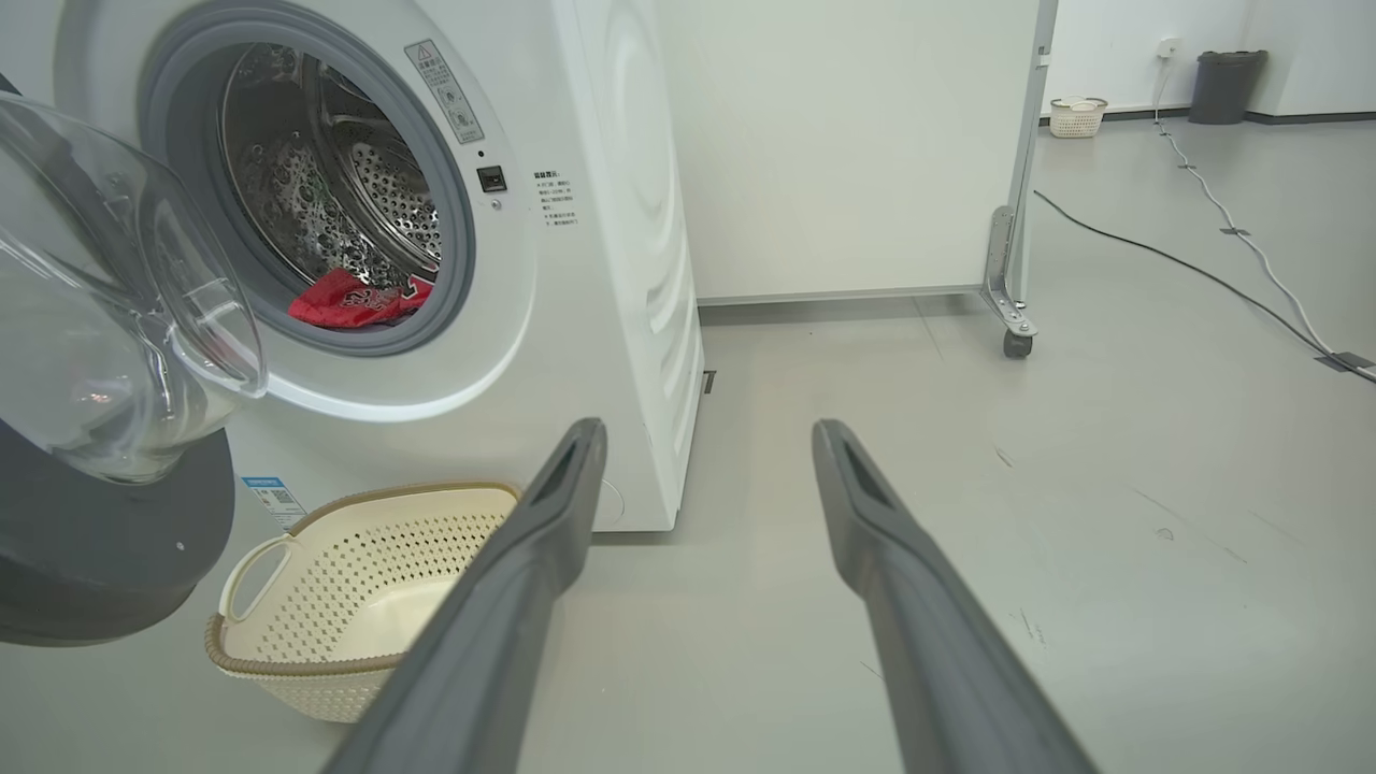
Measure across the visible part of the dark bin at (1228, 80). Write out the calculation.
Real size ≈ 27.2 cm
Edge pixels: (1221, 124), (1233, 53)
Apparent size = √((1233 - 1221)² + (124 - 53)²) = 72 px
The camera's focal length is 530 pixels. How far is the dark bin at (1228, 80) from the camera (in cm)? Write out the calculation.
Distance = focal length · real size / apparent size = 530 · 27.2 / 72 = 200.2 cm
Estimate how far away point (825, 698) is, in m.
0.507
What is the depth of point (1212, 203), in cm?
144.4
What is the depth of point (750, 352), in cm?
110.6
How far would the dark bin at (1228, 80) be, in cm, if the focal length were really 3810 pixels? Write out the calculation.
Distance = focal length · real size / apparent size = 3810 · 27.2 / 72 = 1439.3 cm
